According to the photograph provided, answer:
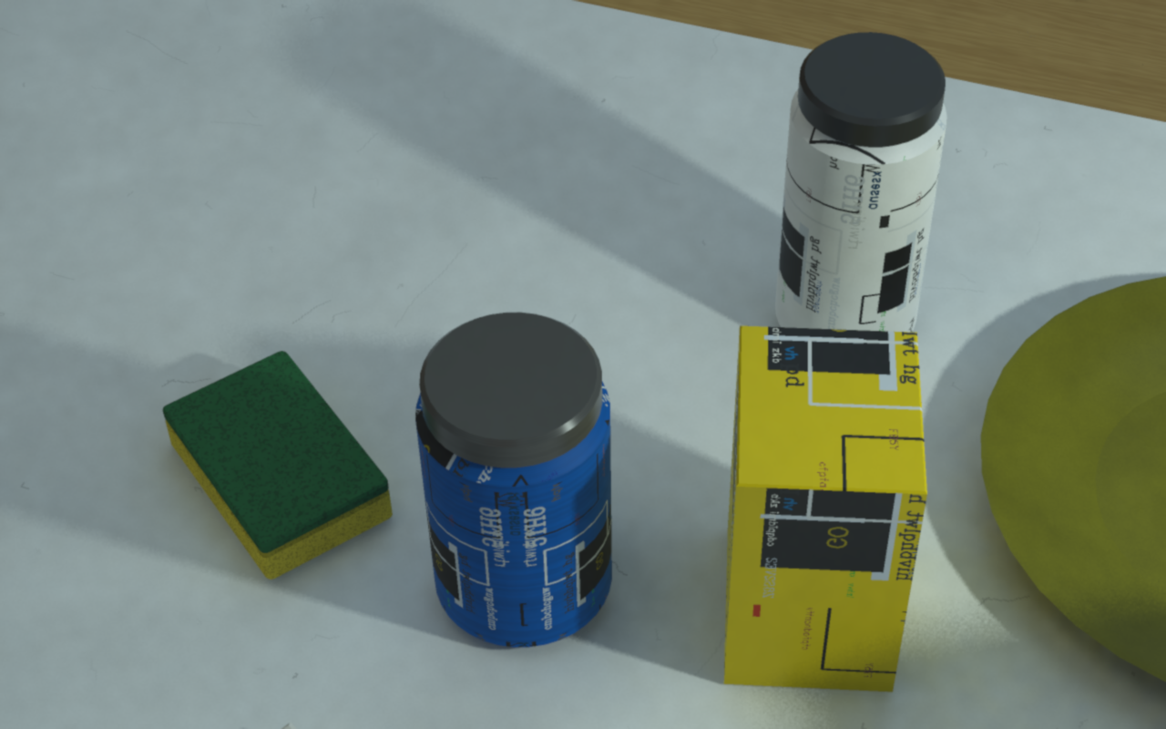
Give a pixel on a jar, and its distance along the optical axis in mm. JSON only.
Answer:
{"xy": [860, 184], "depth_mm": 810}

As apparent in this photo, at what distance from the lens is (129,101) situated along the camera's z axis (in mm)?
1025

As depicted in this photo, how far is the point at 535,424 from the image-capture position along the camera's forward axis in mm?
706

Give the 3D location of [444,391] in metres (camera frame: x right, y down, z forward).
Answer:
(-0.049, 0.010, 0.717)

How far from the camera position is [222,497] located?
0.82 metres

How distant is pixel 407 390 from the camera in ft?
2.91

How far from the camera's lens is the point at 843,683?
2.539 ft

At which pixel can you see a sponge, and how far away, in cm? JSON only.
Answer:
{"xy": [278, 464], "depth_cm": 82.8}

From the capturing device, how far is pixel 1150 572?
2.652ft

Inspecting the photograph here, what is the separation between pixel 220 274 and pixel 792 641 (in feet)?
1.12

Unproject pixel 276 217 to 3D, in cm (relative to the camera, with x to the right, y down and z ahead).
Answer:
(-14.7, -7.1, 96.4)

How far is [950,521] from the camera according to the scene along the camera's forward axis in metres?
0.83

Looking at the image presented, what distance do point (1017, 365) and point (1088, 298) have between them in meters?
0.05

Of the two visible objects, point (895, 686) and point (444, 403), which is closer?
point (444, 403)

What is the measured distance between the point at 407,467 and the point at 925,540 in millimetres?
221

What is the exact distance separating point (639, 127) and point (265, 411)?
0.27 metres

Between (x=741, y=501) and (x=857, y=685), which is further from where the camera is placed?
(x=857, y=685)

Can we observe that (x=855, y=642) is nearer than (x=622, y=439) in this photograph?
Yes

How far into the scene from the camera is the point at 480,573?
2.479 feet
